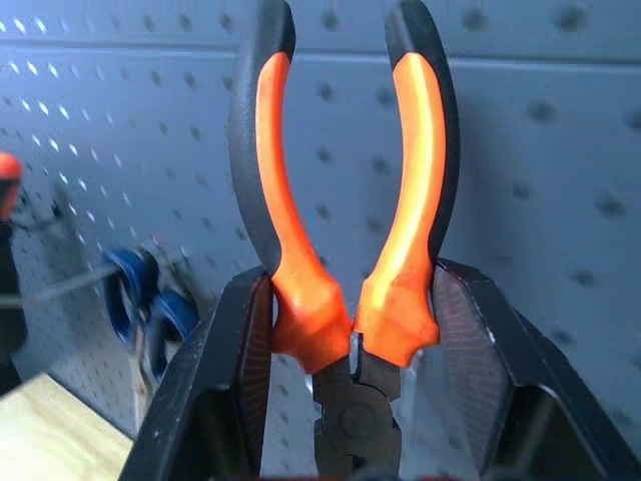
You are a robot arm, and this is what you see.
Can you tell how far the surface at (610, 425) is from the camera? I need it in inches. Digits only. 2.3
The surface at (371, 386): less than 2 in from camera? No
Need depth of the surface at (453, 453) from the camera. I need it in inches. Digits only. 7.2
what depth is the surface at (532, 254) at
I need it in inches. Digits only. 5.1
